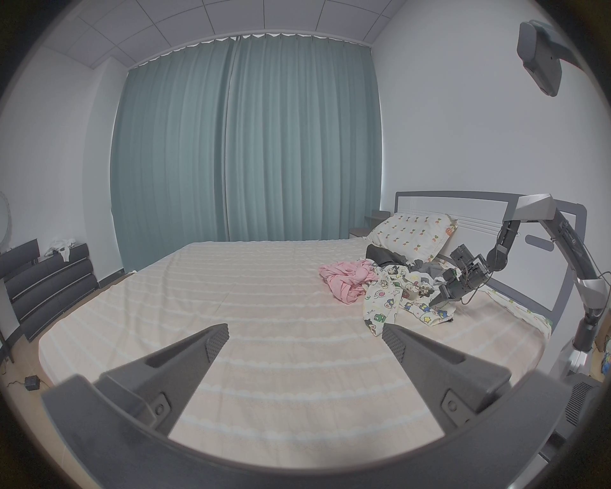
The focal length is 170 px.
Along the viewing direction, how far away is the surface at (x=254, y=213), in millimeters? 1597
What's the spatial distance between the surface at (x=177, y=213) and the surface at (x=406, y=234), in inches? 83.3
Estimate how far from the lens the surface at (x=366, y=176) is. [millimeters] 1701
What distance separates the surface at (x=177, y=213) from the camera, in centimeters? 147.1
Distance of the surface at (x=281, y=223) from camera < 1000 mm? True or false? false
